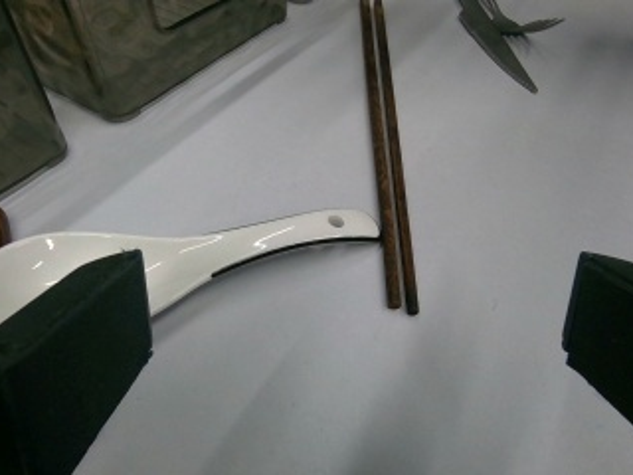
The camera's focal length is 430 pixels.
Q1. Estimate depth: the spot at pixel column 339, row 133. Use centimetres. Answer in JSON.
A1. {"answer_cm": 22}

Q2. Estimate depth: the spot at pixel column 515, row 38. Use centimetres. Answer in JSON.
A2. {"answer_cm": 30}

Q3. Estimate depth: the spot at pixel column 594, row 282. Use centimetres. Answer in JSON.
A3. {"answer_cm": 7}

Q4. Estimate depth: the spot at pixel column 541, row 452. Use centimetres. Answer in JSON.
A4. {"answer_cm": 13}

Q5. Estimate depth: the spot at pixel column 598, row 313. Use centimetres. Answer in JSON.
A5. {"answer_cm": 7}

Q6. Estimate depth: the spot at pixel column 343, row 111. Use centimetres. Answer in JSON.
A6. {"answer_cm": 23}

